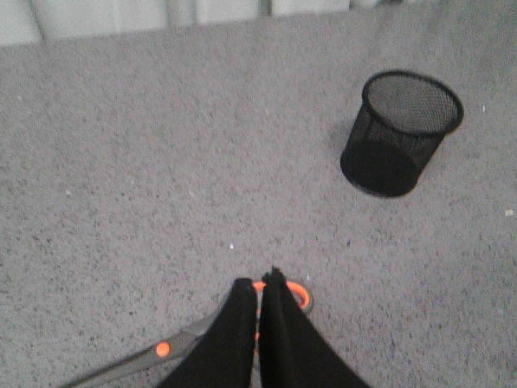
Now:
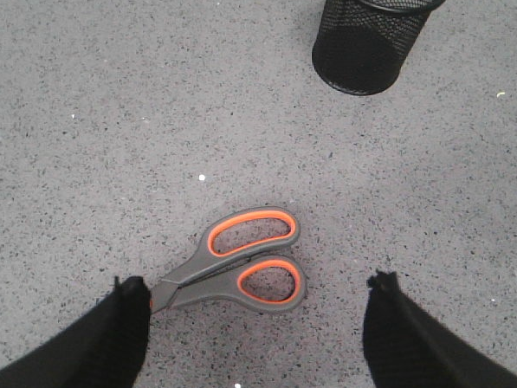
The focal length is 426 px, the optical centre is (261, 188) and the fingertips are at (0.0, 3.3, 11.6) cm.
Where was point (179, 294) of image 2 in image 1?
[196, 345]
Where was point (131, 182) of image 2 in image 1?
[169, 241]
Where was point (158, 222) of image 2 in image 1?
[188, 279]
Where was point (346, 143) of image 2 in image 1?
[364, 235]
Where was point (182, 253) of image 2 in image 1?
[204, 309]
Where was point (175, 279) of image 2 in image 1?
[194, 331]
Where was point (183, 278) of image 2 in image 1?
[201, 331]
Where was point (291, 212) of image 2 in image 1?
[307, 287]
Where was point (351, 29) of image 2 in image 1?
[375, 144]
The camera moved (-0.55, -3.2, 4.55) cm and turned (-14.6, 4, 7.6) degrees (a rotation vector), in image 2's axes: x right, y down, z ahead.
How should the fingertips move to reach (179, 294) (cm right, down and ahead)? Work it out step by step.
Match in image 1: (196, 345)
Lens distortion: small
Without the rotation = (196, 345) rotated by (14.6, -4, -7.6) degrees = (183, 240)
Disparity in y = 240 - 294 = -54 px
Pixels from centre = 240 - 188 = 52 px
Depth = (focal length * move down - pixels from centre * move ahead) / disparity = (426 * (-3.2) - 52 * 4.55) / (-54) = (-1363.2 - 236.6) / (-54) = -1599.8 / (-54) = 29.6 cm
Right of the camera = (x - centre x) * depth / focal length = (179 - 261) * 29.6 / 426 = -5.7 cm
Down from the camera = (y - centre y) * depth / focal length = (294 - 188) * 29.6 / 426 = 7.4 cm
From the fingertips = (right, down, depth) - fingertips = (-5.7, 7.4, 29.6) - (0.0, 3.3, 11.6) = (-5.7, 4.1, 18.0) cm
If I closed now, would that point be between the fingertips? no
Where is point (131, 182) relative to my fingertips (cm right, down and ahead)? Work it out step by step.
Match in image 1: (169, 241)
Lens distortion: small
Without the rotation = (169, 241) rotated by (14.6, -4, -7.6) degrees = (138, 146)
Disparity in y = 146 - 182 = -36 px
Pixels from centre = 146 - 188 = -42 px
Depth = (focal length * move down - pixels from centre * move ahead) / disparity = (426 * (-3.2) - (-42) * 4.55) / (-36) = (-1363.2 - (-191.1)) / (-36) = -1172.1 / (-36) = 32.6 cm
Right of the camera = (x - centre x) * depth / focal length = (131 - 261) * 32.6 / 426 = -9.9 cm
Down from the camera = (y - centre y) * depth / focal length = (182 - 188) * 32.6 / 426 = -0.5 cm
From the fingertips = (right, down, depth) - fingertips = (-9.9, -0.5, 32.6) - (0.0, 3.3, 11.6) = (-9.9, -3.8, 21.0) cm
If I closed now, would that point be between the fingertips? no
